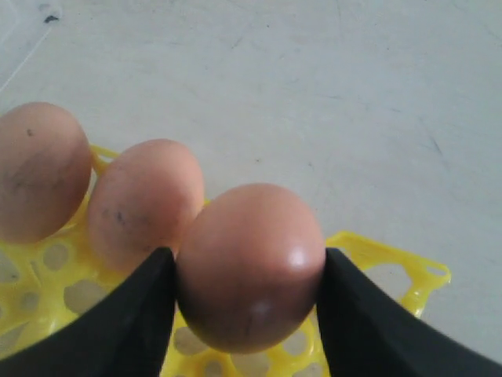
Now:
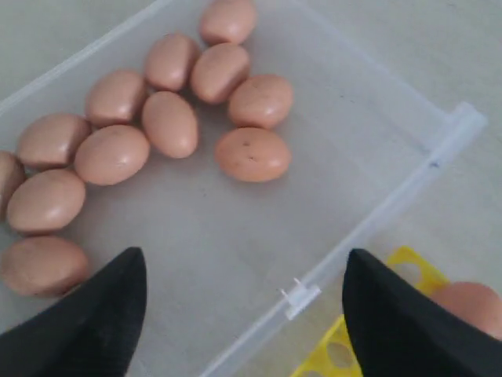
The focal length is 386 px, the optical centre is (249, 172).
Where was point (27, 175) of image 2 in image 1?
out of view
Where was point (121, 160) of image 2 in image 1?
out of view
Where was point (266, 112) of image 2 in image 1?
out of view
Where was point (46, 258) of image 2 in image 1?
out of view
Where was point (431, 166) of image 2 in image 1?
[47, 20]
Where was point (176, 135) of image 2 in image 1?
out of view
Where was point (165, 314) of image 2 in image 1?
out of view
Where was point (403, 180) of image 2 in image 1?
[17, 49]
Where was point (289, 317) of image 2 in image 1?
out of view
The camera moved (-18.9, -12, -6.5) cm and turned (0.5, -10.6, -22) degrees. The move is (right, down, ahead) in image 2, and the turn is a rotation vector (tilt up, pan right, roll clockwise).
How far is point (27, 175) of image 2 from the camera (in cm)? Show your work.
Match in image 1: out of view, so can't triangulate
Depth: about 30.7 cm
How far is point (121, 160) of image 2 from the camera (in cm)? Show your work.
Match in image 1: out of view, so can't triangulate
Depth: about 28.4 cm
